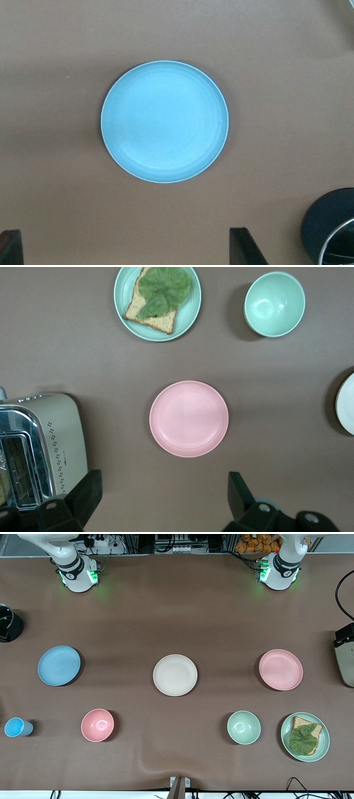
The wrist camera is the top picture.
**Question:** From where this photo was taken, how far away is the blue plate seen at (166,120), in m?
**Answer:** 0.572

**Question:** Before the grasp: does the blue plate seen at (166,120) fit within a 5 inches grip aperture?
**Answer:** no

